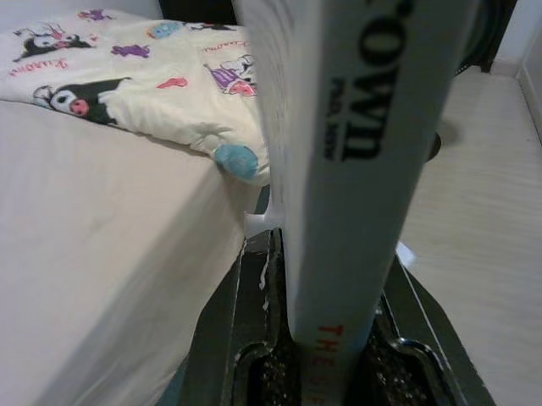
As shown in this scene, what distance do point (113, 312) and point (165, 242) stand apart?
0.450ft

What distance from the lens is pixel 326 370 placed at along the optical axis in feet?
0.214

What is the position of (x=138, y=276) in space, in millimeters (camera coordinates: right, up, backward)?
(-214, -117, -548)

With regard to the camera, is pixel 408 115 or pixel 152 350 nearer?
pixel 408 115

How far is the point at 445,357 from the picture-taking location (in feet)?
0.186

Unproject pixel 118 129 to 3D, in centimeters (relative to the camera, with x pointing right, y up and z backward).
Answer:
(-34.8, 16.4, -78.0)

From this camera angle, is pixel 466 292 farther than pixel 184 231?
Yes

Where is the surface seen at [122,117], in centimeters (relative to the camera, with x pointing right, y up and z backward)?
(-33.1, 18.8, -75.9)

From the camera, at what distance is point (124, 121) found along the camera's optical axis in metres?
0.758

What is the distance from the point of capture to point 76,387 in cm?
46.1

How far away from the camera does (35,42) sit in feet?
3.436

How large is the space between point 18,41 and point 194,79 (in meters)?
0.648

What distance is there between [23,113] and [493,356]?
4.166 feet

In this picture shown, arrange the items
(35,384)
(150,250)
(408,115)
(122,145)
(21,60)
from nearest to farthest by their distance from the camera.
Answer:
(408,115) < (35,384) < (150,250) < (122,145) < (21,60)

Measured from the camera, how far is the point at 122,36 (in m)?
1.080

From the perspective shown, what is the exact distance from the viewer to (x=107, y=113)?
0.776m

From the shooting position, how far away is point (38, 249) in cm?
56.0

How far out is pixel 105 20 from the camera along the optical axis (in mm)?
1196

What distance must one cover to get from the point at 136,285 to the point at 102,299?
0.176 feet

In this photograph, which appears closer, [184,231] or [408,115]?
[408,115]

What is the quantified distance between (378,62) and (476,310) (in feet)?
3.407

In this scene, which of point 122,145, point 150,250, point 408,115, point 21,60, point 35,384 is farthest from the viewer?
point 21,60

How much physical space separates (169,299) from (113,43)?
2.723 feet
